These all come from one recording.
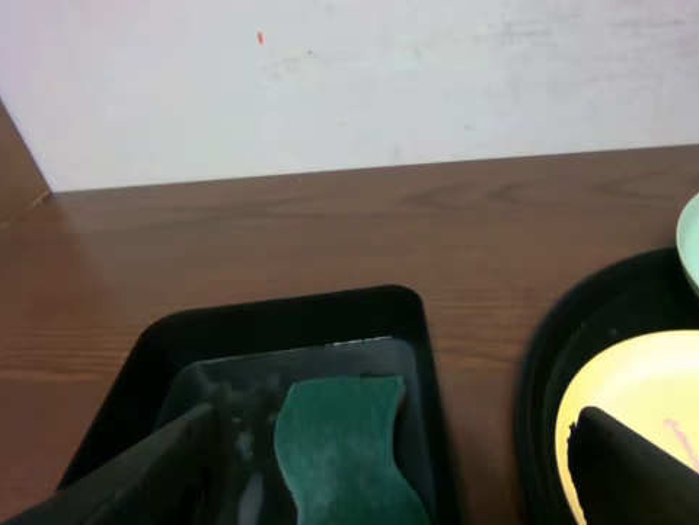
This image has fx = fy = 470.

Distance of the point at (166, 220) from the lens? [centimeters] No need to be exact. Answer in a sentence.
Measured from the camera, the point at (166, 220) is 57 cm away.
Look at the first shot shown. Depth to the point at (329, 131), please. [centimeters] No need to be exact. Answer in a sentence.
As far as I can tell, the point at (329, 131) is 59 cm from the camera.
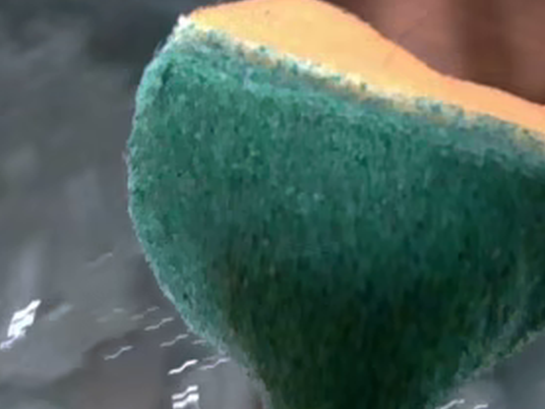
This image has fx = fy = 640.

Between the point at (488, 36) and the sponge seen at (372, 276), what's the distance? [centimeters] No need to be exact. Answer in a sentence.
Between the point at (488, 36) and the sponge seen at (372, 276), the distance is 17 cm.
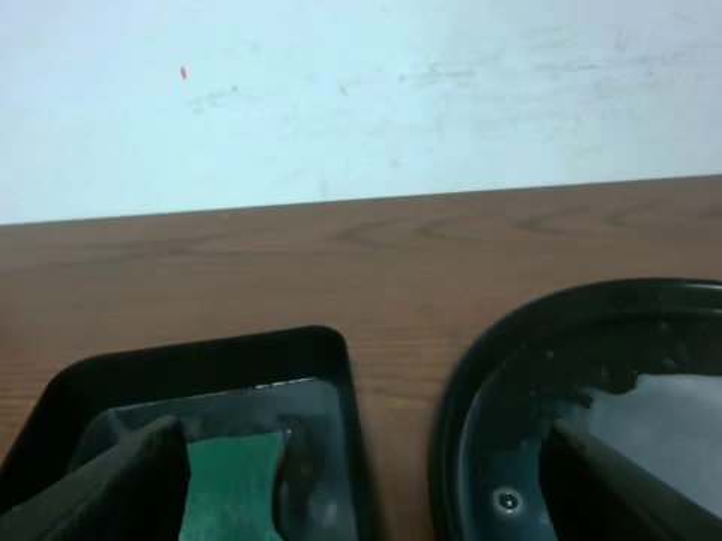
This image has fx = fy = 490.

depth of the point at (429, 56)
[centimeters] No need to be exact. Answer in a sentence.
The depth of the point at (429, 56) is 53 cm.
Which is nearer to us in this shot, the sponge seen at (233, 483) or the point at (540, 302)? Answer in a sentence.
Between the sponge seen at (233, 483) and the point at (540, 302), the one that comes first in depth is the sponge seen at (233, 483).
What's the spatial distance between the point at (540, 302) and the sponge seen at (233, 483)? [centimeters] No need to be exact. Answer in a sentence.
The Euclidean distance from the point at (540, 302) to the sponge seen at (233, 483) measures 25 cm.
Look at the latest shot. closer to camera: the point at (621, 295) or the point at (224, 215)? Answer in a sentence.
Measured from the camera, the closer of the point at (621, 295) and the point at (224, 215) is the point at (621, 295).
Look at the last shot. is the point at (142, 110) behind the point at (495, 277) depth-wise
Yes.
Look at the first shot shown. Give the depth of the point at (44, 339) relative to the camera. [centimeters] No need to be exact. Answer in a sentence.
From where the picture was taken, the point at (44, 339) is about 42 cm away.
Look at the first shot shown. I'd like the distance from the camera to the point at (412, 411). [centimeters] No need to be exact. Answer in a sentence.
Seen from the camera, the point at (412, 411) lies at a depth of 28 cm.
